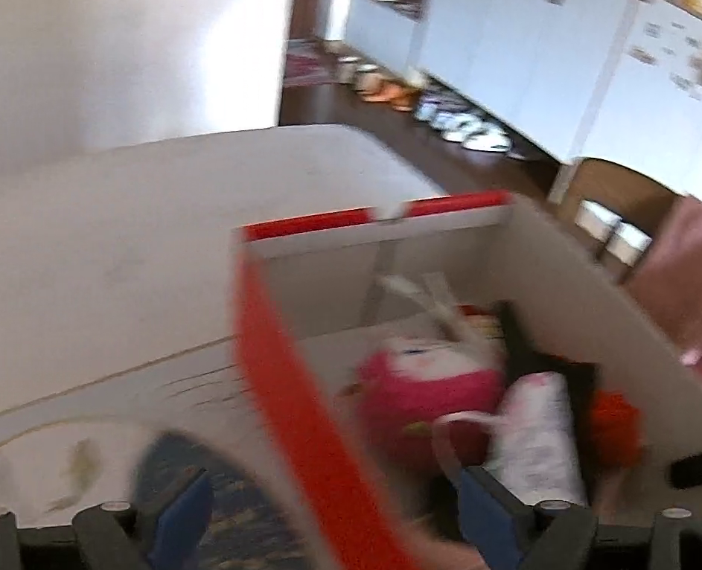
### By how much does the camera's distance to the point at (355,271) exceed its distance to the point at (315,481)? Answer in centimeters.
about 10 centimetres

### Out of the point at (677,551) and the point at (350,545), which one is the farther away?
the point at (350,545)

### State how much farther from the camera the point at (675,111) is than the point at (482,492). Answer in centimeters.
about 149 centimetres

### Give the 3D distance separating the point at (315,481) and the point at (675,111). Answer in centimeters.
about 188 centimetres

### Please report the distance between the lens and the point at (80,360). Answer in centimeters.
about 34 centimetres

